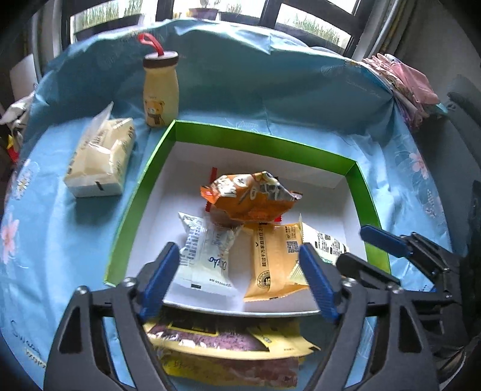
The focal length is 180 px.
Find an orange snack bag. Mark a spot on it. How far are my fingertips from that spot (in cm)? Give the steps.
Where the fingertips would meet: pixel (241, 244), depth ≈ 13.1 cm
Orange snack bag: pixel (256, 197), depth ≈ 18.5 cm
Forward = object depth - fingertip depth = 18.5 - 13.1 = 5.4 cm
Right of the fingertips ≈ 1.5 cm
Down from the fingertips ≈ -3.4 cm
Straight-line distance = √(forward² + right² + down²) = √(5.4² + 1.5² + (-3.4)²) = 6.6 cm
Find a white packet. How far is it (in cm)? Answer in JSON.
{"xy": [204, 254], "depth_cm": 15.8}
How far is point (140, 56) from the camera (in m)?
0.278
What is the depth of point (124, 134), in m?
0.219
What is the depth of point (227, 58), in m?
0.328
